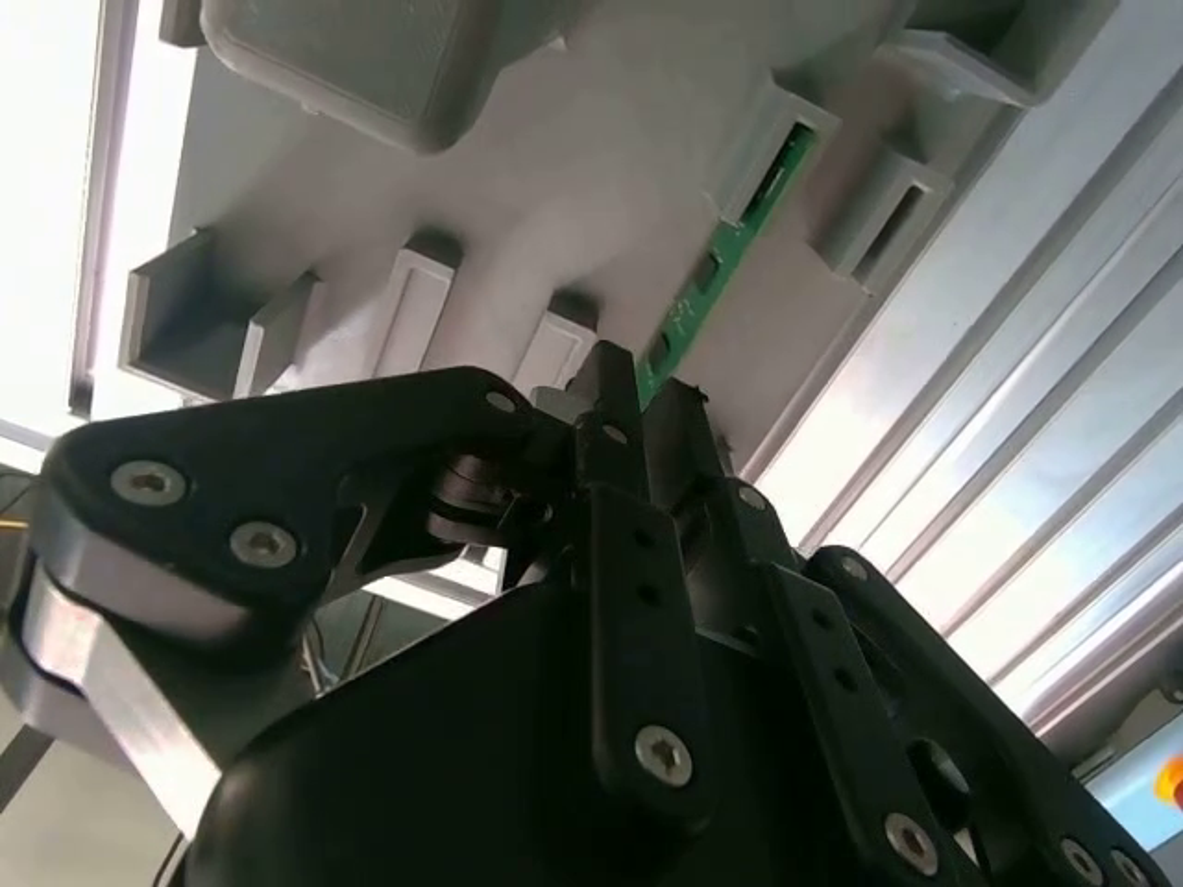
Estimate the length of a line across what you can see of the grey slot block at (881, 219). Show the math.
True size ≈ 2.2 cm
Edge pixels: (851, 201), (919, 242)
Apparent size = √((919 − 851)² + (242 − 201)²) = 79 px
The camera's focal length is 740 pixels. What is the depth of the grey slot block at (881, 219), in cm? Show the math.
Depth = focal length × true size ÷ apparent size = 740 × 2.2 ÷ 79 = 20.6 cm
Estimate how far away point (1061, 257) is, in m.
0.230
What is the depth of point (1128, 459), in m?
0.268
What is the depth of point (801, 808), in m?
0.074
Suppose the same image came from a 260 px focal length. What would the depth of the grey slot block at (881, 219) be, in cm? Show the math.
Depth = focal length × true size ÷ apparent size = 260 × 2.2 ÷ 79 = 7.2 cm
